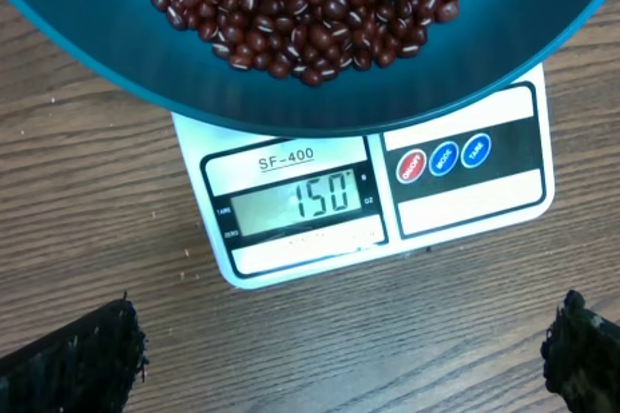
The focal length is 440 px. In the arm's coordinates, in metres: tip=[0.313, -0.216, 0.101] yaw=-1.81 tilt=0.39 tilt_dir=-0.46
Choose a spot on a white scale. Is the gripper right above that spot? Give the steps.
White scale: pixel (318, 205)
Where the gripper would land: (333, 234)
Gap right in the image: about -0.006 m
Gap up in the image: about 0.014 m
Image right, in the arm's axes = (cos(yaw), sin(yaw)) = (cos(-1.81), sin(-1.81)) = (-0.237, -0.972)
Image up, in the arm's axes = (-sin(yaw), cos(yaw)) = (0.972, -0.237)
Move = gap right * image right + gap up * image up = -0.006 * (-0.237, -0.972) + 0.014 * (0.972, -0.237) = (0.015, 0.003) m
New position = tip + move = (0.313, -0.216) + (0.015, 0.003) = (0.328, -0.213) m
Length of the move = sqrt(0.015^2 + 0.003^2) = 0.015 m
Lined up (within 0.02 m)? 0.015 < 0.02, so yes
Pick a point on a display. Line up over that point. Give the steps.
Display: pixel (279, 206)
Where the gripper would land: (333, 234)
Gap right in the image: about -0.023 m
Gap up in the image: about 0.013 m
Image right, in the arm's axes = (cos(yaw), sin(yaw)) = (cos(-1.81), sin(-1.81)) = (-0.237, -0.972)
Image up, in the arm's axes = (-sin(yaw), cos(yaw)) = (0.972, -0.237)
Move = gap right * image right + gap up * image up = -0.023 * (-0.237, -0.972) + 0.013 * (0.972, -0.237) = (0.018, 0.019) m
New position = tip + move = (0.313, -0.216) + (0.018, 0.019) = (0.331, -0.197) m
Length of the move = sqrt(0.018^2 + 0.019^2) = 0.026 m
Lined up already (within 0.02 m)? 0.026 >= 0.02, so no
